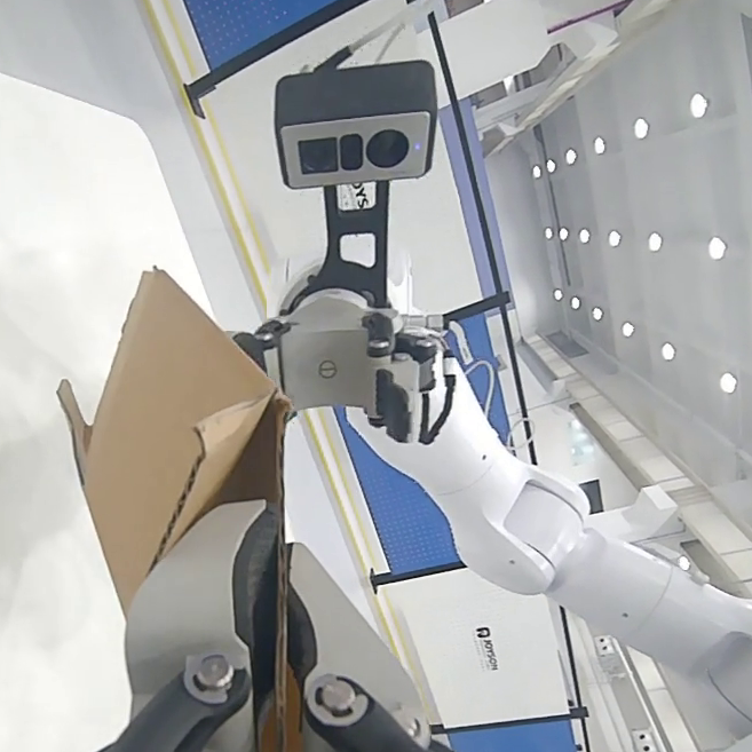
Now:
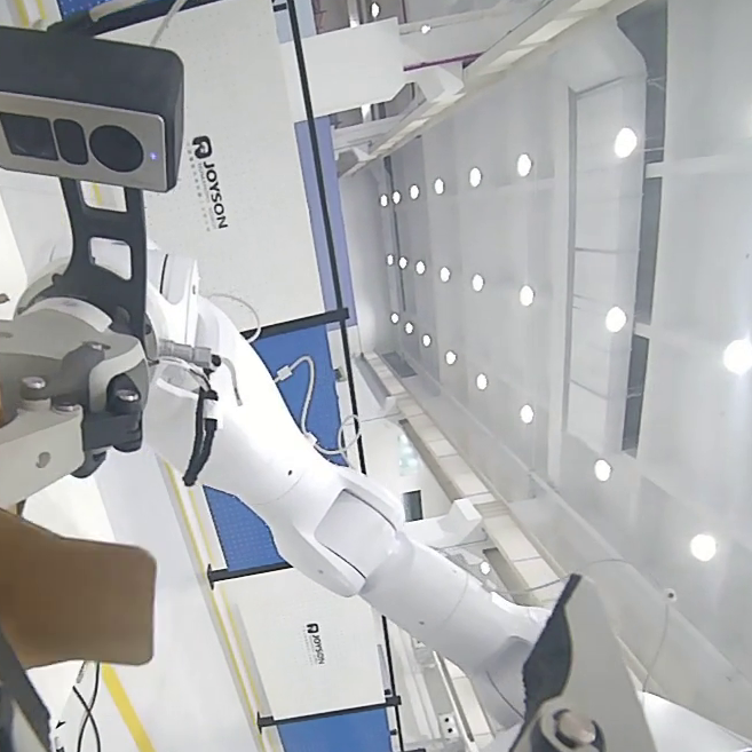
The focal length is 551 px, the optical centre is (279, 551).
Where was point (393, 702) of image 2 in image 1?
[578, 713]
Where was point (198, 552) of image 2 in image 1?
[360, 555]
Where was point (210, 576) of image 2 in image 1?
[372, 580]
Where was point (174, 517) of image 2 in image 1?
[335, 520]
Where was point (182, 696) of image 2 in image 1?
hidden
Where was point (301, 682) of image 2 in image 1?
[472, 690]
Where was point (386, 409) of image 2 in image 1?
[553, 394]
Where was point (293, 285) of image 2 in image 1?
[446, 277]
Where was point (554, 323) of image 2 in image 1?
out of view
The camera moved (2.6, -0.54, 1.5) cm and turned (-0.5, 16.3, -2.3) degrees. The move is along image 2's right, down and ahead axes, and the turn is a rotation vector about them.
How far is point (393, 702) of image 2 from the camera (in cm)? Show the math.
In image 1: (578, 713)
Lens distortion: small
With the camera's turn undone = (578, 713) rotated by (0.5, -16.3, 2.3) degrees = (392, 700)
Disparity in y = 700 − 702 = -2 px, too small to triangulate
Depth by eye ≈ 377.0 cm
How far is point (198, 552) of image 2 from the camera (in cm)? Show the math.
In image 1: (360, 555)
Lens distortion: small
With the camera's turn undone = (360, 555) rotated by (0.5, -16.3, 2.3) degrees = (202, 550)
Disparity in x = 202 − 198 = 4 px, too small to triangulate
Depth by eye ≈ 331.7 cm
